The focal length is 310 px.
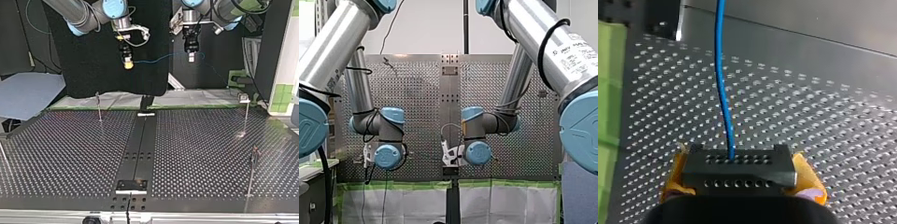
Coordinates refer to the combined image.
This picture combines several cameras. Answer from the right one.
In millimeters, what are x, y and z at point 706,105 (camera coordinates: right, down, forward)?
(-65, -11, 484)

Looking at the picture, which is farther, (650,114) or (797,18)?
(650,114)

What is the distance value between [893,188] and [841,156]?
3.60 inches

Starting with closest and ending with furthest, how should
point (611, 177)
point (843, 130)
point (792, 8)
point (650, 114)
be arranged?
point (792, 8) < point (843, 130) < point (650, 114) < point (611, 177)

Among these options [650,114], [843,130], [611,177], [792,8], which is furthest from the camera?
[611,177]

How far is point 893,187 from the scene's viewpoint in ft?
1.551

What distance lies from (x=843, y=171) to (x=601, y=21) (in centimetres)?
43.7

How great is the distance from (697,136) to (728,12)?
0.200 metres

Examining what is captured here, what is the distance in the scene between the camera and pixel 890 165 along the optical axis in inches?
18.26

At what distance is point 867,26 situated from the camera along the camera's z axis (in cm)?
41.5

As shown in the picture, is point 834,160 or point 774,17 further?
point 834,160

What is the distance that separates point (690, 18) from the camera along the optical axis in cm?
45.0

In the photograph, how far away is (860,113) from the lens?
0.449 meters

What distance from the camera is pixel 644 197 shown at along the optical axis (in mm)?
559

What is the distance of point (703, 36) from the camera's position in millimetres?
454

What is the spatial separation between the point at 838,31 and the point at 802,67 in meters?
0.066

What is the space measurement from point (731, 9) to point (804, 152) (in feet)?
0.776

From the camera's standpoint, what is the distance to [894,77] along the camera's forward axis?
42.8cm

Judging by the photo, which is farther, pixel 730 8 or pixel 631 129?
pixel 631 129

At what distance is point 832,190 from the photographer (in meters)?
0.490

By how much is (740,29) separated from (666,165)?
0.863 ft

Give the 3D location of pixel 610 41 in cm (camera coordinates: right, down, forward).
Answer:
(-21.5, -11.0, 48.0)

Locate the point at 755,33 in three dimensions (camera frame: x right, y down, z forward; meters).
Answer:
(0.011, -0.111, 0.441)
